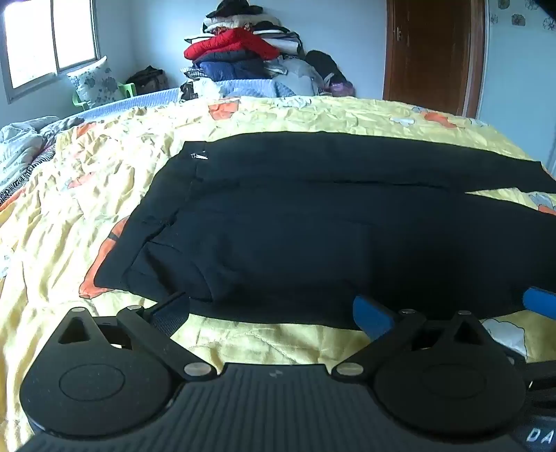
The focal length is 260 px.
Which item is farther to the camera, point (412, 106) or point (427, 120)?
point (412, 106)

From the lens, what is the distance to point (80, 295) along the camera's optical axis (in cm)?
18.7

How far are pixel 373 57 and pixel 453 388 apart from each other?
8.383 ft

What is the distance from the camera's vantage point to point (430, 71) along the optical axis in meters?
1.685

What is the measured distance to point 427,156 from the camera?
29.4 centimetres

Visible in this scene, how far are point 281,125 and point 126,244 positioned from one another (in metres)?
0.358

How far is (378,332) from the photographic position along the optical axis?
102 mm

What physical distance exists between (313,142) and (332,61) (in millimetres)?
2117

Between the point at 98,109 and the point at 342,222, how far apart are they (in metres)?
1.440

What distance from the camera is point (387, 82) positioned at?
6.244 feet

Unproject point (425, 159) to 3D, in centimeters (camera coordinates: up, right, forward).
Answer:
(9.9, 19.9, 29.1)

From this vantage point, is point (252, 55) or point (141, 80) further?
point (141, 80)

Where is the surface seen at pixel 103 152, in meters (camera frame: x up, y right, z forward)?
(0.178, -0.378, 0.459)

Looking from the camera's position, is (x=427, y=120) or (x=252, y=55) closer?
(x=427, y=120)

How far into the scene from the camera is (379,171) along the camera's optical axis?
0.277m

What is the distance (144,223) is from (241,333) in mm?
167

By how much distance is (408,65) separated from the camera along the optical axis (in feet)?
5.642

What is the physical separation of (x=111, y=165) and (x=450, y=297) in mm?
517

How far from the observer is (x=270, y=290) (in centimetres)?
18.5

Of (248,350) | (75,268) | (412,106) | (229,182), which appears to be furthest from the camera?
(412,106)

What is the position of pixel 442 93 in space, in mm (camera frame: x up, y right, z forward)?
(1313, 1569, 1779)

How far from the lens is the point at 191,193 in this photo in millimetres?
288

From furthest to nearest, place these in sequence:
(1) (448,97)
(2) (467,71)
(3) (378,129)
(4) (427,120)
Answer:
(1) (448,97), (2) (467,71), (4) (427,120), (3) (378,129)
